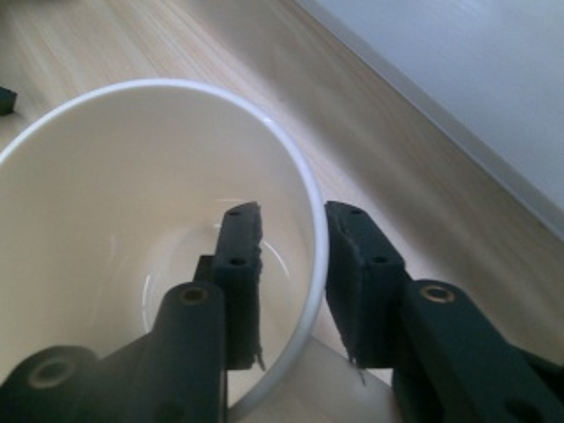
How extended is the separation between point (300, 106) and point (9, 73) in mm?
181

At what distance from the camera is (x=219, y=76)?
0.208m

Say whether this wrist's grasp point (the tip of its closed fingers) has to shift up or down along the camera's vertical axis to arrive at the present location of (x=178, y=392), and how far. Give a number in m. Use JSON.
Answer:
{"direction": "down", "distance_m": 0.017}

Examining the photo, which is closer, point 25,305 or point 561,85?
point 25,305

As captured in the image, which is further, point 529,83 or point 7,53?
point 7,53

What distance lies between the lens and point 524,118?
0.548ft

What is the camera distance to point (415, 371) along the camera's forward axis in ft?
0.229

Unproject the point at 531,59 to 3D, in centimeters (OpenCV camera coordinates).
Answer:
(11.2, -6.9, 17.8)

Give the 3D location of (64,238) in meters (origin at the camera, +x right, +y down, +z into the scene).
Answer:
(-0.069, 0.009, 0.117)

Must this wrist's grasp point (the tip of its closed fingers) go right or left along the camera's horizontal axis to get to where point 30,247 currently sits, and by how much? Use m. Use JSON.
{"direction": "left", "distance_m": 0.071}

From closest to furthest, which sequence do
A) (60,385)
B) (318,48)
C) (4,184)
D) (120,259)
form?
1. (60,385)
2. (4,184)
3. (120,259)
4. (318,48)

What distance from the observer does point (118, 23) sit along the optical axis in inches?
9.06

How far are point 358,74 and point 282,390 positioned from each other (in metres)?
0.154

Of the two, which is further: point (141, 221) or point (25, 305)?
point (141, 221)

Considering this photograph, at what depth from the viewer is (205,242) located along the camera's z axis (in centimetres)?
16.8

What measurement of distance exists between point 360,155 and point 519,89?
0.238 feet

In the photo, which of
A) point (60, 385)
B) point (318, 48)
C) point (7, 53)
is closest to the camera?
point (60, 385)

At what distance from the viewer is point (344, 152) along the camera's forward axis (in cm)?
18.4

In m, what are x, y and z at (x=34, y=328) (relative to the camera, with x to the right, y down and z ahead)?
(-0.063, 0.030, 0.094)

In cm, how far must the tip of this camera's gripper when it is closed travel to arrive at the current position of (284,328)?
5.6

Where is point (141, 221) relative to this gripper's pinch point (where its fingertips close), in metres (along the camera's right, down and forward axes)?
(-0.060, -0.002, 0.044)

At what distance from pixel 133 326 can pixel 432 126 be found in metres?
0.162

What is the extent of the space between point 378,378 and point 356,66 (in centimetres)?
15.0

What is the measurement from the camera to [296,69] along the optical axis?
20.5 centimetres

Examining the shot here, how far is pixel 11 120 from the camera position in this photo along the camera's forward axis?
20.4 cm

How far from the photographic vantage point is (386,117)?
190 mm

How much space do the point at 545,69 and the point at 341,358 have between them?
0.505ft
